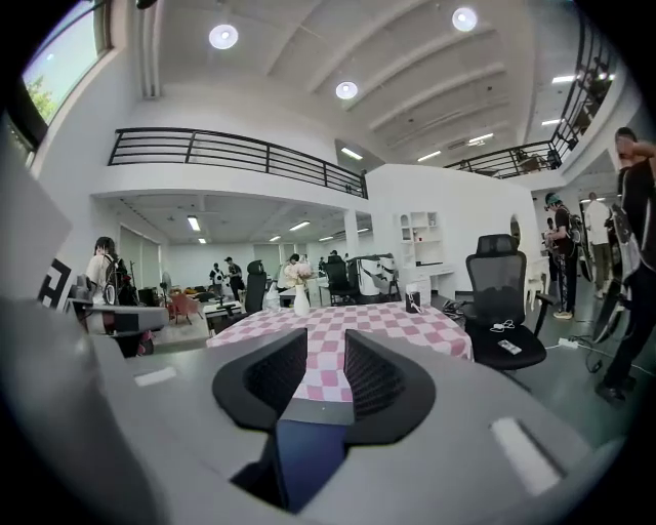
(1) Find which of pixel column 297, row 310 and pixel column 281, row 346 lies farther from the camera. Tell me briefly.
Solution: Looks like pixel column 297, row 310.
(2) is pixel column 459, row 246 further away than 1 m from cam
Solution: yes
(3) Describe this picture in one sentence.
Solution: A wide, fisheye view from a gripper shows a bright, white-walled room with a table covered by a checked cloth, office chairs, several people and a railed upper level.
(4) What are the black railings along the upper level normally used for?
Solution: They keep people from falling off the edge.
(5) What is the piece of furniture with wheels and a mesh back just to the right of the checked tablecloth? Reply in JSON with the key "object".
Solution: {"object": "office chair"}
(6) Could you estimate how far the table located at column 379, row 322 is from the camera, in metres? Tell me briefly.
Solution: About 0.73 m from the camera.
(7) Looking at this photo, what's the depth of pixel column 386, row 223, in metres? Tell me briefly.
Solution: It's 3.79 m away.
